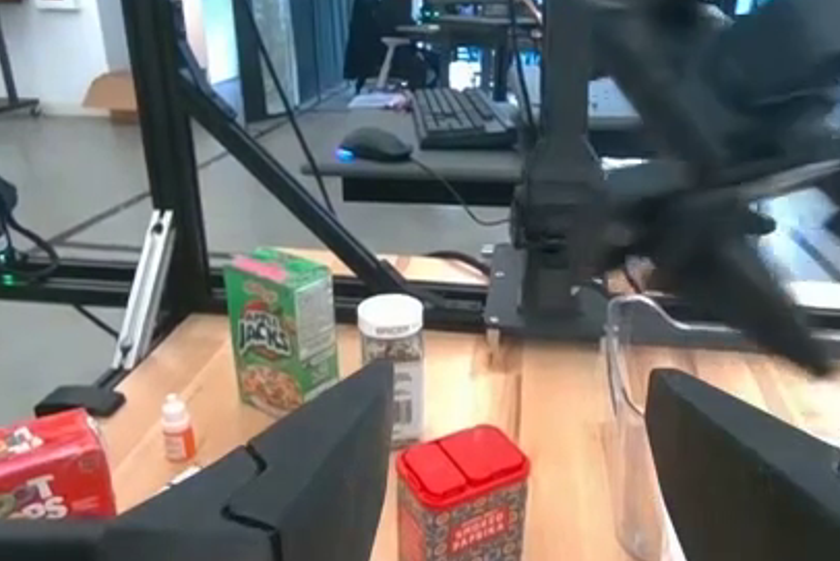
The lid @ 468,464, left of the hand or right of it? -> Left
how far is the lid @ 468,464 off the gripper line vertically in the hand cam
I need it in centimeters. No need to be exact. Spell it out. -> Down sixteen centimetres
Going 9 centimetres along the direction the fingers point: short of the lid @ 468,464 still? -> Yep
